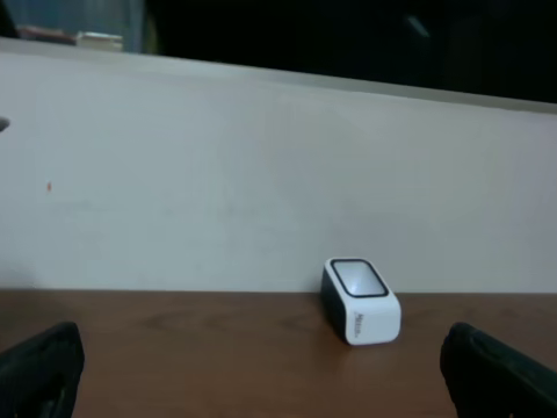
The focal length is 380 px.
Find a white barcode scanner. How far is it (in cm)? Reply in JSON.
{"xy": [360, 301], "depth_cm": 53.0}
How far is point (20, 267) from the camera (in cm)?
60.5
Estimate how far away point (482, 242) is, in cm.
72.1
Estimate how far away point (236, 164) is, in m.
0.616
